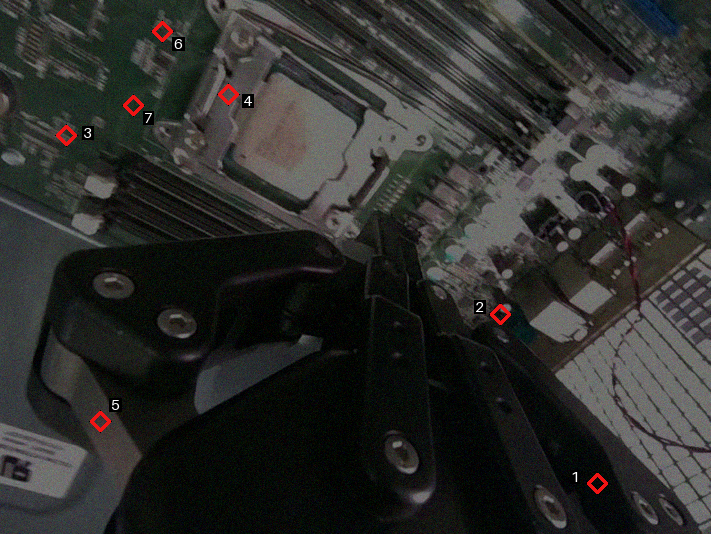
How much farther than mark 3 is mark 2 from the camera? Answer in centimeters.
5.7
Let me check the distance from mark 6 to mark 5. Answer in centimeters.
15.4
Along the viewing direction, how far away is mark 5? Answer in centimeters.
6.7
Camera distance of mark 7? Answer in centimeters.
18.0
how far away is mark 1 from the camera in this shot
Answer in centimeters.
8.4
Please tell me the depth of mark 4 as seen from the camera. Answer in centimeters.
17.3
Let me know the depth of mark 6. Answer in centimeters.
16.6
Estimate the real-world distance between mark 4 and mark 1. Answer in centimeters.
17.1
